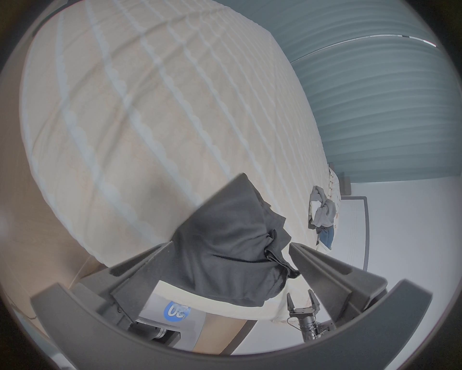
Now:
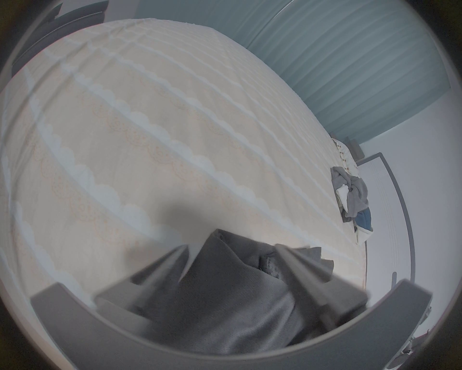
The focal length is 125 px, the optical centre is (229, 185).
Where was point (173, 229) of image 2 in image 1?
[228, 164]
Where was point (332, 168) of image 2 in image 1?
[314, 186]
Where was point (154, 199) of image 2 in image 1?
[224, 148]
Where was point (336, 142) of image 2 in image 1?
[331, 171]
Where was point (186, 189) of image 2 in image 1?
[236, 151]
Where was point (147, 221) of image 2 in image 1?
[220, 156]
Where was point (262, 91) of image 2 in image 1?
[286, 111]
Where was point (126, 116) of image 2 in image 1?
[218, 102]
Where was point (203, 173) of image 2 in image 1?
[244, 148]
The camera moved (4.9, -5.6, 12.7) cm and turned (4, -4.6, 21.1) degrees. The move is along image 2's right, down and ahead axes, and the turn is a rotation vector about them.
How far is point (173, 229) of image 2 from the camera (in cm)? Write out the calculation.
Same point in image 1: (228, 164)
Lens distortion: too large to triangulate
Depth by eye ≈ 9.1 cm
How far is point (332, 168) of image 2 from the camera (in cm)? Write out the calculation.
Same point in image 1: (314, 186)
Lens distortion: too large to triangulate
Depth by eye ≈ 43.9 cm
